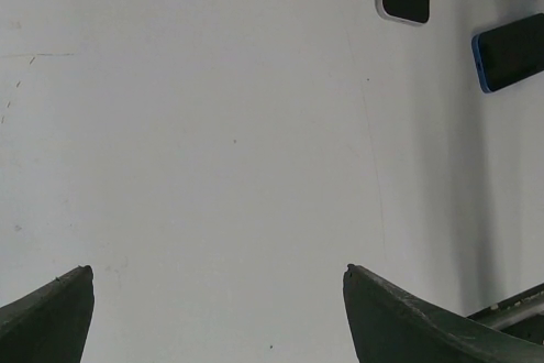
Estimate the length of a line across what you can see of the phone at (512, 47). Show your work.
Actual span ≈ 6.8 cm
Opposite edges: (505, 26), (522, 79)
Span in pixels = sqrt((522 - 505)^2 + (79 - 26)^2) = 56 px
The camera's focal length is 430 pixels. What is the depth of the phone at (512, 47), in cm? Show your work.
Depth = focal length * actual span / span in pixels = 430 * 6.8 / 56 = 52.2 cm
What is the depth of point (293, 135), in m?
0.389
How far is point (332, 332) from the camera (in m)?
0.412
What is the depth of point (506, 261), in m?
0.535
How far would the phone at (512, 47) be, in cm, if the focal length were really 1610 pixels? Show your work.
Depth = focal length * actual span / span in pixels = 1610 * 6.8 / 56 = 195.5 cm
